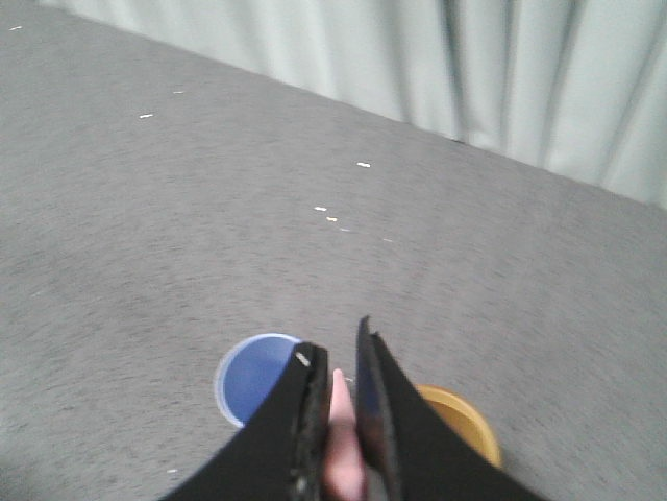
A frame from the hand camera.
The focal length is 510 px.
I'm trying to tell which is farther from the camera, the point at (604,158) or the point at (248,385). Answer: point at (604,158)
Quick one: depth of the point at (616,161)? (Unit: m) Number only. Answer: 0.589
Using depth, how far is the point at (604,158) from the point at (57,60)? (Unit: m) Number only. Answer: 0.882
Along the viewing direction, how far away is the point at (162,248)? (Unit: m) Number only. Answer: 0.619
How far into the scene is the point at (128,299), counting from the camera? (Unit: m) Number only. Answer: 0.575
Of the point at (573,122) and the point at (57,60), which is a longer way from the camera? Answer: point at (57,60)
